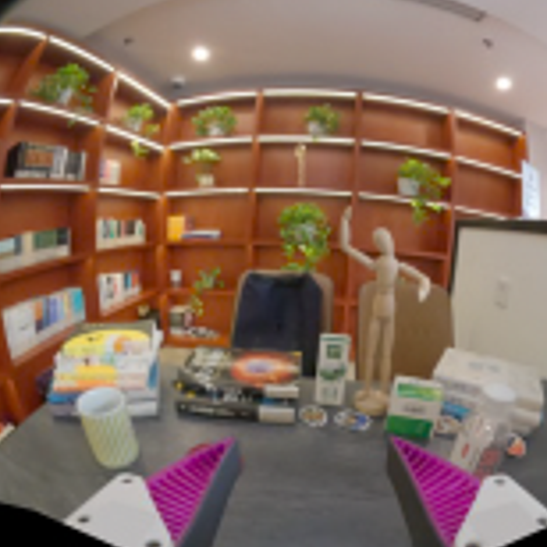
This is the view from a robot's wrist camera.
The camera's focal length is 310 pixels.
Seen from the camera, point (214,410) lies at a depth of 19.3 in.
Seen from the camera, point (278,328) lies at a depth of 43.7 in.
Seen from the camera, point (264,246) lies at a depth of 99.9 in.
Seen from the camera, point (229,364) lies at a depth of 23.9 in.
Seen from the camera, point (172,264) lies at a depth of 107.8 in.
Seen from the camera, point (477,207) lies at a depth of 84.6 in.
